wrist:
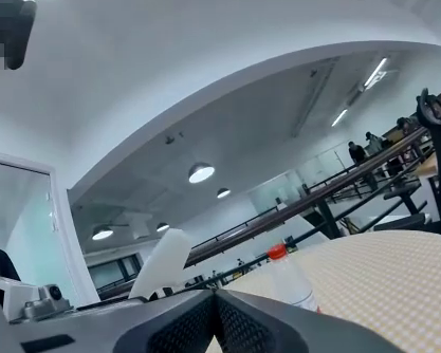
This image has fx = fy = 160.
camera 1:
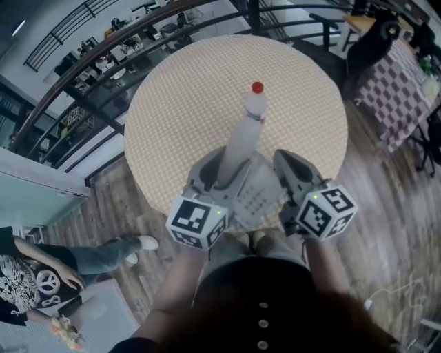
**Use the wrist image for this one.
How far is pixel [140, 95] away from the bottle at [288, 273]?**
6.0 feet.

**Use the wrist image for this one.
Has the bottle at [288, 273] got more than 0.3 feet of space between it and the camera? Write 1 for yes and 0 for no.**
1

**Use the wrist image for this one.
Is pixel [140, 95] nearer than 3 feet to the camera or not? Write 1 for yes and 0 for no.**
0

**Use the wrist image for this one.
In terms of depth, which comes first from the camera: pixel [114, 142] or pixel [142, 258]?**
Pixel [114, 142].

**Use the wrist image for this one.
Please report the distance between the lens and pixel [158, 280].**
0.4 feet.

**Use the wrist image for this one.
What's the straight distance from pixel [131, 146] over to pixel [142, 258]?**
15.3 feet.

